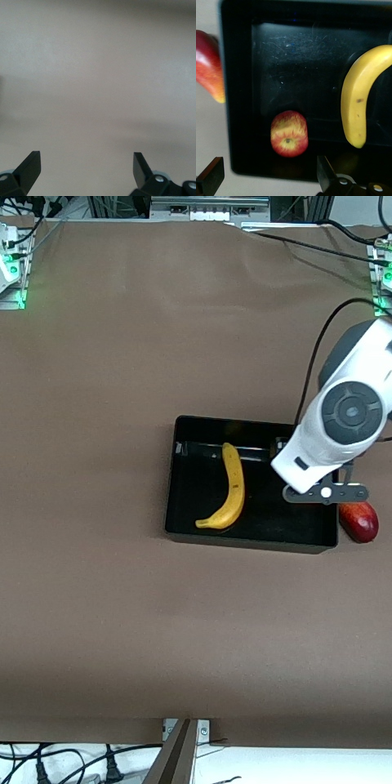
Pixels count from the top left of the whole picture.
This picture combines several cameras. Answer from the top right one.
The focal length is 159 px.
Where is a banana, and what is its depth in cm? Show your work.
Location: (359, 94)
Endpoints: (343, 131), (389, 44)
Span in pixels = sqrt((389 - 343)**2 + (131 - 44)**2) = 98 px
Real span ~ 15.9 cm
Distance = focal length * real span / span in pixels = 159 * 15.9 / 98 = 25.8 cm
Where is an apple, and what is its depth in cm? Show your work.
Location: (289, 133)
Endpoints: (289, 110), (289, 157)
Span in pixels = 157 - 110 = 47 px
Real span ~ 8.1 cm
Distance = focal length * real span / span in pixels = 159 * 8.1 / 47 = 27.4 cm
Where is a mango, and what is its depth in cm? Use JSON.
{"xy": [202, 65], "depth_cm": 23.0}
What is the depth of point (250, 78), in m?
0.278
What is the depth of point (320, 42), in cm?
25.8
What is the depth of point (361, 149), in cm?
30.6
